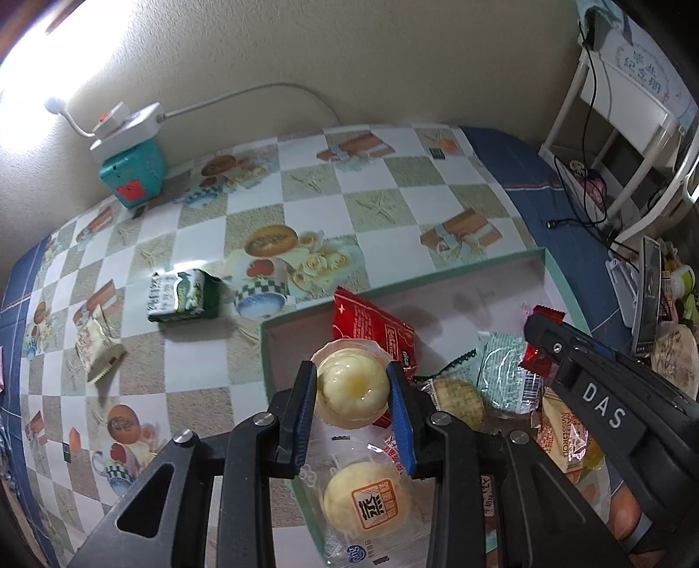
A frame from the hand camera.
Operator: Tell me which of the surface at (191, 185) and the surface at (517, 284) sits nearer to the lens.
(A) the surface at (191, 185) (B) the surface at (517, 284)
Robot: B
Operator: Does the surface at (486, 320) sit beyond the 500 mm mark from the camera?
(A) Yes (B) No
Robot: B
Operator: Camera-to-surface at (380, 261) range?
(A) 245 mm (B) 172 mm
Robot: A
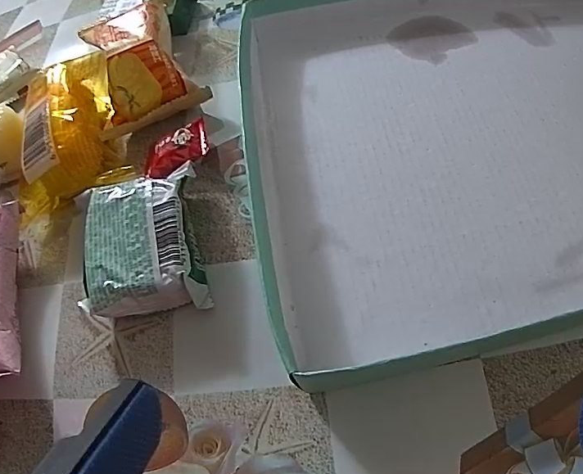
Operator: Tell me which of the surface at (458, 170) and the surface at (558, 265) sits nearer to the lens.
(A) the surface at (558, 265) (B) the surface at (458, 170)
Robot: A
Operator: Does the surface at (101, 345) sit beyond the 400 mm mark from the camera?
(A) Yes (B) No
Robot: B
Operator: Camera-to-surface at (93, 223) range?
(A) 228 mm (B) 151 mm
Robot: A
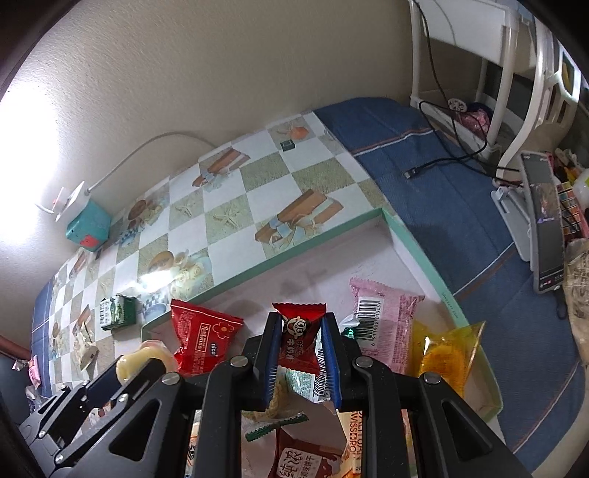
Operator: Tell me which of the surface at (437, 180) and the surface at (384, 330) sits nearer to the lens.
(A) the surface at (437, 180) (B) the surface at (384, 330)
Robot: B
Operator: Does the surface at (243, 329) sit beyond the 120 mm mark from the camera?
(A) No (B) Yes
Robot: B
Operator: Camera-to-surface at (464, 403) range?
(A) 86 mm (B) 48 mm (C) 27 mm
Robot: B
